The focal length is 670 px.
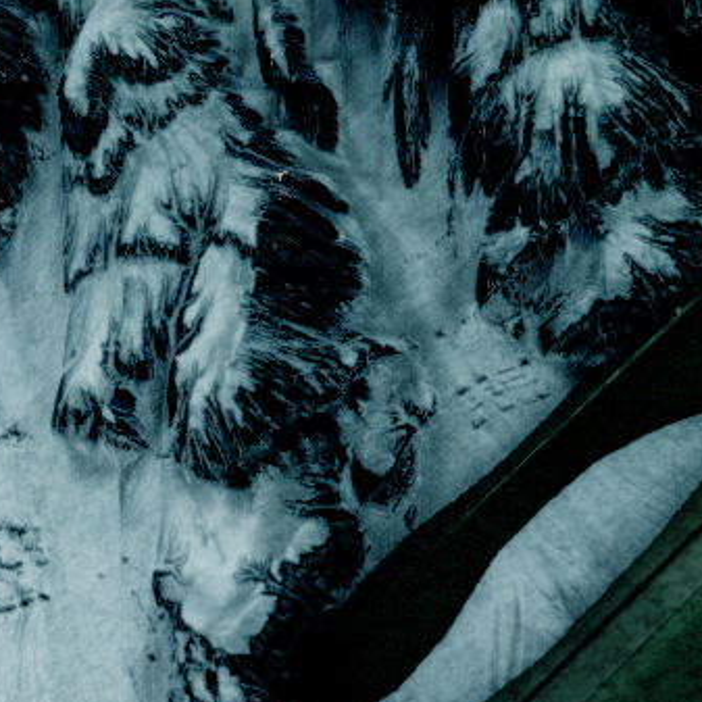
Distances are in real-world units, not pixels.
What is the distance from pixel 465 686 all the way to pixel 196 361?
49 centimetres

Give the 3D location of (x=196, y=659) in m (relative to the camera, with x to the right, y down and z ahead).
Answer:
(-0.18, 0.35, 0.79)

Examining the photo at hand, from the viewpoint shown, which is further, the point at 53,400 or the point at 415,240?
the point at 53,400

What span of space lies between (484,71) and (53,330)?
738 mm

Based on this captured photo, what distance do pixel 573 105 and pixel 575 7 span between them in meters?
0.12

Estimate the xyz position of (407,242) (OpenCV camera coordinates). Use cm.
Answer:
(8, -15, 93)

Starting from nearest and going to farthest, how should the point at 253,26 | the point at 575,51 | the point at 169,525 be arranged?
the point at 575,51, the point at 169,525, the point at 253,26

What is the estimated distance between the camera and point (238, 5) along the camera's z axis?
1037 millimetres

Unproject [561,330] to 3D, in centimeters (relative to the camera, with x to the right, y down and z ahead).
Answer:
(27, -3, 85)

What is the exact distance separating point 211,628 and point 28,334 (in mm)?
553

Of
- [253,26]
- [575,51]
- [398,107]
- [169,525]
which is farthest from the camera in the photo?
[253,26]

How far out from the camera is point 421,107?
928 millimetres

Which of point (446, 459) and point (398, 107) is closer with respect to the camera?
point (446, 459)

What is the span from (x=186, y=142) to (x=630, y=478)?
0.75m

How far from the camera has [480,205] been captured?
0.89m

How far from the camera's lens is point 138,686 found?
850 millimetres

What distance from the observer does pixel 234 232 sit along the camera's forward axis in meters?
0.87

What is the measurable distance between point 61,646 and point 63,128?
74 cm

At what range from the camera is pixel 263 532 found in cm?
83

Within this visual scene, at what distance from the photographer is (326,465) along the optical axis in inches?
33.8

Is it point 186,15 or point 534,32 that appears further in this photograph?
point 186,15

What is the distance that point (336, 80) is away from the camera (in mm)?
982

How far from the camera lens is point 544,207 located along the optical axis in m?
0.83
